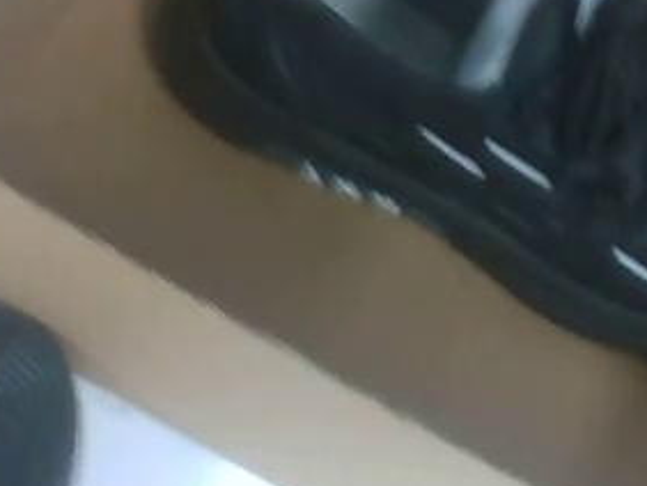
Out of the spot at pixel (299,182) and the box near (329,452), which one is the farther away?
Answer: spot at pixel (299,182)
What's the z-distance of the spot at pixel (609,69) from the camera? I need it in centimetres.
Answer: 41.0
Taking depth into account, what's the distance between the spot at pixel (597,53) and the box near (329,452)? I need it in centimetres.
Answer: 14.2
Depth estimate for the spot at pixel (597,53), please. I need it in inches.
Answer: 16.0
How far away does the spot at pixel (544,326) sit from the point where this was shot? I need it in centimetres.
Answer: 47.6
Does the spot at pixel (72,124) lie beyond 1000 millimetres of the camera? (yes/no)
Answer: No
